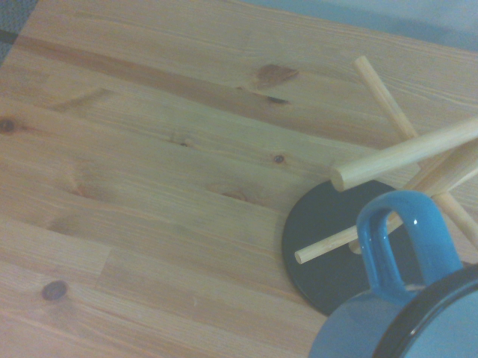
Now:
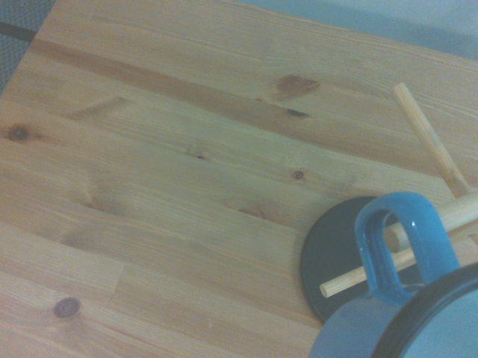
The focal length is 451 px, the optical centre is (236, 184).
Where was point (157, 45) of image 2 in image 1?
[140, 37]
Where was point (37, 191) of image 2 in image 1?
[24, 180]
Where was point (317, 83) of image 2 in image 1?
[296, 71]
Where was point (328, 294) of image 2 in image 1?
[302, 260]
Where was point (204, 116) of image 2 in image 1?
[186, 105]
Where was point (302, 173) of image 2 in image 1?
[282, 157]
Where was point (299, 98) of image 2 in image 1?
[279, 85]
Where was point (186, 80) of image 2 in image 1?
[168, 70]
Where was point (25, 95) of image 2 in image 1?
[11, 89]
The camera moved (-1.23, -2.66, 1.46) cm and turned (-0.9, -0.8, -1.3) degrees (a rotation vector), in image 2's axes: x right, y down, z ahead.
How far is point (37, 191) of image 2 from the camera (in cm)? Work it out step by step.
Same point in image 1: (24, 180)
Lens distortion: small
Without the rotation = (24, 180) rotated by (0.9, 0.8, 1.3) degrees = (32, 168)
Shift in y = 168 − 191 = -23 px
Pixels from centre = 168 − 184 = -16 px
Depth = (focal length × move down − pixels from centre × move ahead) / shift = (451 × (-2.66) − (-16) × 1.46) / (-23) = (-1199.66 − (-23.36)) / (-23) = -1176.3 / (-23) = 51.1 cm
